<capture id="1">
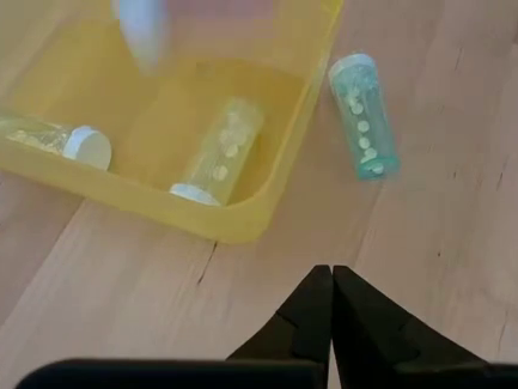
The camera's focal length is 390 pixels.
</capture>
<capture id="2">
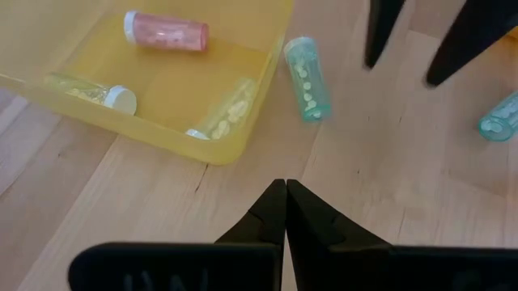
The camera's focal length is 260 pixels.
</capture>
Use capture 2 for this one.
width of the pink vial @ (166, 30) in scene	26 mm
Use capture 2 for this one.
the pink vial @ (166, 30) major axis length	66 mm
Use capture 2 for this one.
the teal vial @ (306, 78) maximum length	71 mm
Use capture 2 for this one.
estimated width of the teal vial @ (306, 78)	24 mm
